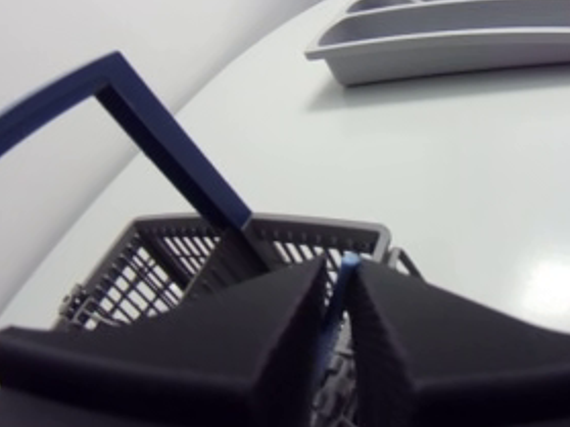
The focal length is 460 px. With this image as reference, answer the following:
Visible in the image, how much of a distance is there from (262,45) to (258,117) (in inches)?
10.35

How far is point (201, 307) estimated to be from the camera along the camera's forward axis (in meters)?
0.068

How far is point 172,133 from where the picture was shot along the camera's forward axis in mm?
161

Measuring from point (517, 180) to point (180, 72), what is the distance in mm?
576

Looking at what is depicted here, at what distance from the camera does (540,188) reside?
0.276m

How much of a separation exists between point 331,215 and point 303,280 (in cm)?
27.6

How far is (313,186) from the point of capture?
1.299 ft

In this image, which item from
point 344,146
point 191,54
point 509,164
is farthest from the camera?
point 191,54

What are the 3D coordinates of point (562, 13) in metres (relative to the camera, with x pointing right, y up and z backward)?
(0.275, 0.194, -0.369)

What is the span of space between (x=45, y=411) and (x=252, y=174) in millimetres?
418

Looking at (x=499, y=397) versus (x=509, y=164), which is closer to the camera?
(x=499, y=397)

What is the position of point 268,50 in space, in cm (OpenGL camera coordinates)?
(-3.0, 26.4, -72.1)

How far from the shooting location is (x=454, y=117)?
37.4cm

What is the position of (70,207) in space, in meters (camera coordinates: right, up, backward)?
(-0.294, 0.001, -0.588)

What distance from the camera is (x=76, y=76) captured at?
13.0 centimetres

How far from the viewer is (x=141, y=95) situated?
0.150 metres

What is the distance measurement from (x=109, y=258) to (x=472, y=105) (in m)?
0.318

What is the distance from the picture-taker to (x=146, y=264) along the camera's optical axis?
0.245 m

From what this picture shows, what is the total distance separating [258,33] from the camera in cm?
84.3

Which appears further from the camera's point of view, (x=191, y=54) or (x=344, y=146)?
(x=191, y=54)

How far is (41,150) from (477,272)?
1.755 feet

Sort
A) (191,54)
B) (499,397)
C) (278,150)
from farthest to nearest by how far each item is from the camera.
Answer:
(191,54), (278,150), (499,397)

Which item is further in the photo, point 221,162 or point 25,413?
point 221,162
